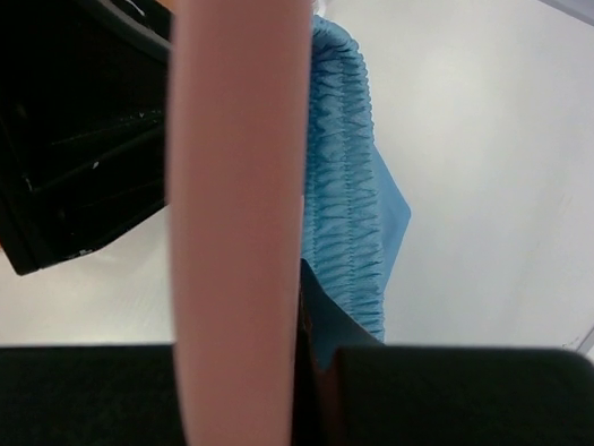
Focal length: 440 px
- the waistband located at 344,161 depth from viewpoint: 17.9 cm
